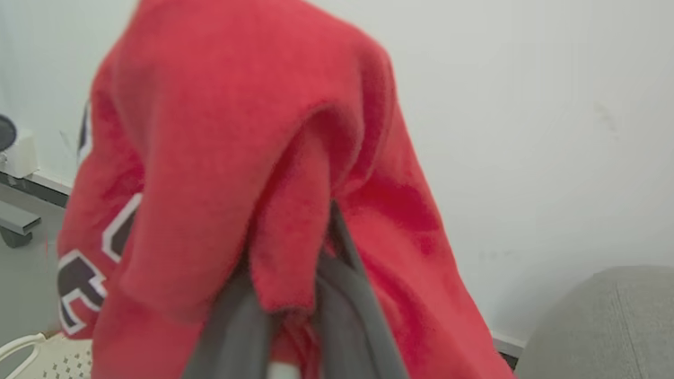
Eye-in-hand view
**Question:** From this vantage point, how far off is the seat at column 620, row 343?
[A] 64.8 centimetres
[B] 36.8 centimetres
[C] 11.8 centimetres
[D] 20.8 centimetres
**Answer:** [B] 36.8 centimetres

**Question:** What's the range from the camera to the spot at pixel column 34, row 327?
[A] 15.5 centimetres
[B] 32.1 centimetres
[C] 66.4 centimetres
[D] 7.5 centimetres
**Answer:** [C] 66.4 centimetres

**Question:** Estimate depth: the spot at pixel column 86, row 0.
[A] 215.7 centimetres
[B] 68.3 centimetres
[C] 38.4 centimetres
[D] 121.4 centimetres
**Answer:** [B] 68.3 centimetres

